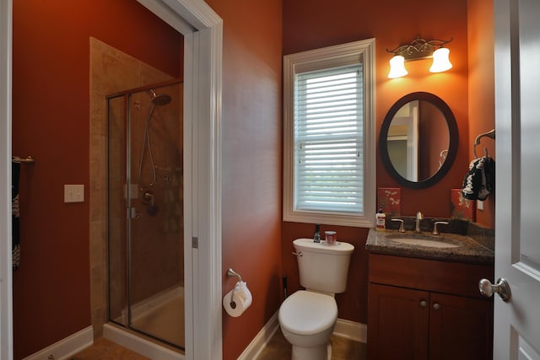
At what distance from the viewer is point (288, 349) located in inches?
72.9

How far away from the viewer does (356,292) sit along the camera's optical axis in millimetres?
2029

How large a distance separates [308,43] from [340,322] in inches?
97.3

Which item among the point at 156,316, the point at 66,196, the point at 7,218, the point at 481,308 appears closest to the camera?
the point at 7,218

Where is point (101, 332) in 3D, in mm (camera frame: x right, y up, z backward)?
(-1347, -1222, -1944)

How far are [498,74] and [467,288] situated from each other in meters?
1.08

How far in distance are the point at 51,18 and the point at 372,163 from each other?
8.26 ft

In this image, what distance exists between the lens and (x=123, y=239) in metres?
2.09

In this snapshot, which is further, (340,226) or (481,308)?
(340,226)

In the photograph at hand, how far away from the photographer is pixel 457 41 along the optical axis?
5.91 ft

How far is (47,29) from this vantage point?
63.3 inches

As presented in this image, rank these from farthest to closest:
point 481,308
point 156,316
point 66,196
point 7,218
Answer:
point 156,316 > point 66,196 > point 481,308 > point 7,218

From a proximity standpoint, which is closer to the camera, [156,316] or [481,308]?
[481,308]

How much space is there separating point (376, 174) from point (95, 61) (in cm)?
240

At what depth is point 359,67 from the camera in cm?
207

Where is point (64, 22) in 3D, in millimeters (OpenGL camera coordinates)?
(-1434, 1102, -1696)

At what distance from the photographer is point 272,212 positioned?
2.08 metres

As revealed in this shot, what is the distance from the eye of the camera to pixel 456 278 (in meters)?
1.32

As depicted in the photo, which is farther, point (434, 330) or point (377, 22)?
point (377, 22)

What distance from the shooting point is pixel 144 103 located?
2082mm

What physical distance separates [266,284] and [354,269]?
29.5 inches

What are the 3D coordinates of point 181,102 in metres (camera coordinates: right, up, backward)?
(-0.72, 0.63, -1.99)

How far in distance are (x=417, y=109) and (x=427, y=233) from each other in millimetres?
954
